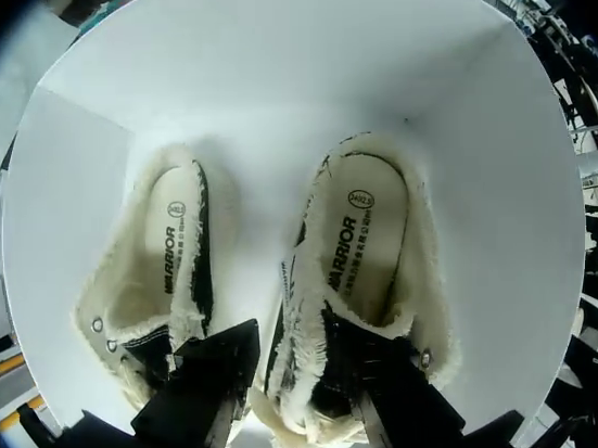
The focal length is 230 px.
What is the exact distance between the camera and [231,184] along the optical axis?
6.97 inches

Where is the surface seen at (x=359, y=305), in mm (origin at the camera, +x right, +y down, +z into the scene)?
(42, 55, 146)

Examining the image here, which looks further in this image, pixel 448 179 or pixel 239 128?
pixel 239 128

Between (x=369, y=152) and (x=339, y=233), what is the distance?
2.27 inches

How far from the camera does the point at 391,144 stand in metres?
0.135

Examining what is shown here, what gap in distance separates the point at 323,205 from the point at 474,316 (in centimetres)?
12.0

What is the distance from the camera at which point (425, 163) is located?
0.172m

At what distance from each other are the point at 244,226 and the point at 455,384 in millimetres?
203

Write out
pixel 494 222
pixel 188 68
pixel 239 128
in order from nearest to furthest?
pixel 494 222
pixel 188 68
pixel 239 128

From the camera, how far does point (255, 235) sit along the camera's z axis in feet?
0.578

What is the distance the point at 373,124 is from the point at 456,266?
0.132 meters

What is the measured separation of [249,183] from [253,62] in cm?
9.5

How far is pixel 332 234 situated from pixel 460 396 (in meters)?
0.152

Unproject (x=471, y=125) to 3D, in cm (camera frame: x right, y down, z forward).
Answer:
(11.3, -6.9, 10.9)

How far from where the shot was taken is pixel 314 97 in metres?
0.166

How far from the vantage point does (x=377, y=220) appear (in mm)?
145

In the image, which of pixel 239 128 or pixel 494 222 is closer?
pixel 494 222

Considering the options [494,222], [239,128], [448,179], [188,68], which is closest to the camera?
[494,222]

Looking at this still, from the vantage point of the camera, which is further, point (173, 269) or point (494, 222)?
point (173, 269)

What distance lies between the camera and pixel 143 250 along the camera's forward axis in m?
0.150

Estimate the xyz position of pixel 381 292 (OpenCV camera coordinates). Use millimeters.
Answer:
(56, 46, 143)

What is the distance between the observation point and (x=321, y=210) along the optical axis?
0.385 feet

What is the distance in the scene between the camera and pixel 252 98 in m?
0.166
